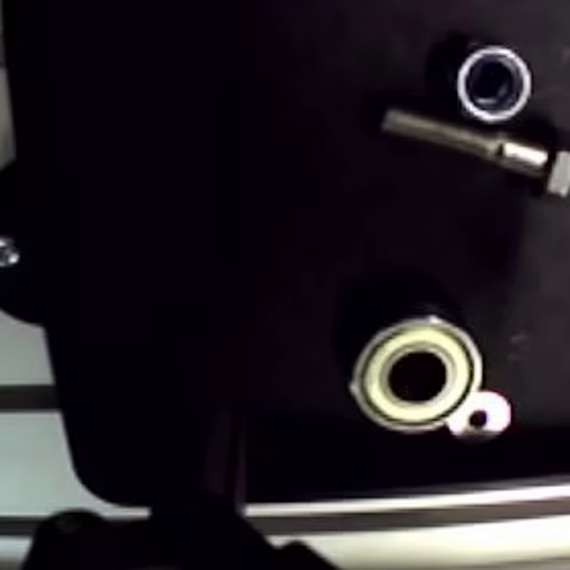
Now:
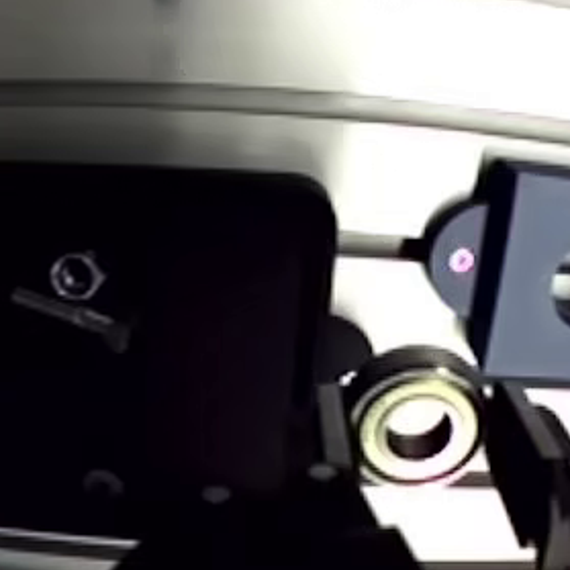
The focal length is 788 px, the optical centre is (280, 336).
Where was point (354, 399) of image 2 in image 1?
moved
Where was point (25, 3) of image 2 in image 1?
out of view
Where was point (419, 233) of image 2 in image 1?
out of view
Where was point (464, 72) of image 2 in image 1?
out of view
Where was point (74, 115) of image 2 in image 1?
out of view
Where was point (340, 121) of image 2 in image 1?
out of view
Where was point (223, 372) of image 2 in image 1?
out of view
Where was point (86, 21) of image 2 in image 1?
out of view
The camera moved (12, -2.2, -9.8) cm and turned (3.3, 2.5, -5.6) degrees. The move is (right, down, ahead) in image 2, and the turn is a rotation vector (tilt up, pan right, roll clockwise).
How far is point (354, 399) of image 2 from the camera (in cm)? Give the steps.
Match in image 1: it moved, so can't triangulate
Estimated depth ≈ 17.8 cm
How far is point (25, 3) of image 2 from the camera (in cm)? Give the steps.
Match in image 1: out of view, so can't triangulate
Estimated depth ≈ 24.5 cm
